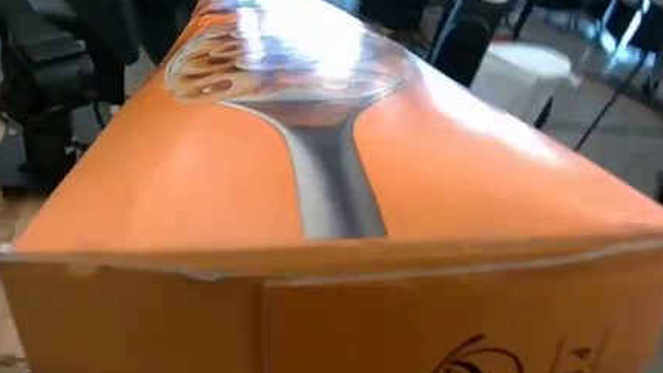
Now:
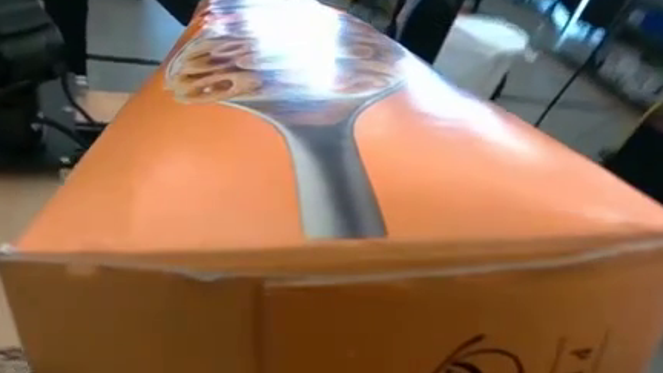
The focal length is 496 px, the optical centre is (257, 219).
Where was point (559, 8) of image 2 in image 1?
[606, 34]
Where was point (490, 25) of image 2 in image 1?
[529, 50]
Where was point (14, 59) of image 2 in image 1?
[47, 84]
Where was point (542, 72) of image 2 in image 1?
[590, 98]
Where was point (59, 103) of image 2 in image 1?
[91, 129]
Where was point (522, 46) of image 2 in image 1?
[565, 71]
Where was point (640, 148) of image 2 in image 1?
out of view
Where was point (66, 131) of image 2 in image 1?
hidden
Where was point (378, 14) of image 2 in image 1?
[415, 47]
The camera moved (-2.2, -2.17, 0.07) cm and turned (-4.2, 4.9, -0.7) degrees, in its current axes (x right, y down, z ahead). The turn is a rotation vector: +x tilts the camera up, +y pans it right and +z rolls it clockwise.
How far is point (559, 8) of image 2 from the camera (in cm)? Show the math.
In image 1: (606, 34)
Lens distortion: small
Without the rotation = (606, 34) rotated by (4.2, -4.9, 0.7) degrees = (557, 7)
Shift in x = 557 - 559 = -2 px, too small to triangulate
Estimated depth ≈ 488.0 cm
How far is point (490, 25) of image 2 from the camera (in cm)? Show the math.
In image 1: (529, 50)
Lens distortion: small
Without the rotation = (529, 50) rotated by (4.2, -4.9, 0.7) degrees = (485, 20)
Shift in x = 485 - 490 = -5 px, too small to triangulate
Estimated depth ≈ 248.7 cm
